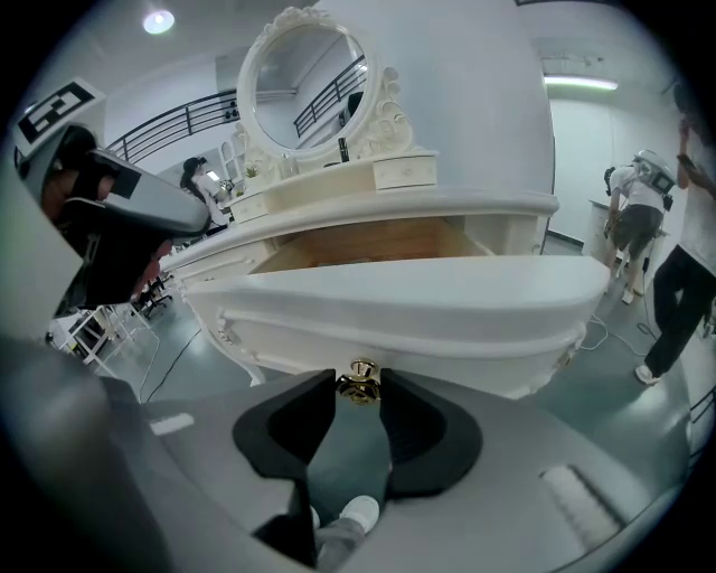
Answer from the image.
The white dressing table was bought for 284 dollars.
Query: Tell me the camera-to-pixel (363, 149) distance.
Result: 46.6 centimeters.
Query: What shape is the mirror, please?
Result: The mirror is oval.
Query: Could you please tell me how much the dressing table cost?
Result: The dressing table cost 284 dollars.
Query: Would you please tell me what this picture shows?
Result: It shows a wide-angle view of a gripper at the open drawer of a white vanity with a mirror, in a bright indoor space with several people in the background.
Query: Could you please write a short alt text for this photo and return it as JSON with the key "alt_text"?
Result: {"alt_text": "Fisheye view of a gripper at the front of an open drawer in an ornate white dressing table"}
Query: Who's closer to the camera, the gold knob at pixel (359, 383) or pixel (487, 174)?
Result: The gold knob at pixel (359, 383).
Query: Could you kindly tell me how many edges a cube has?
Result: A cube has 12 edges.
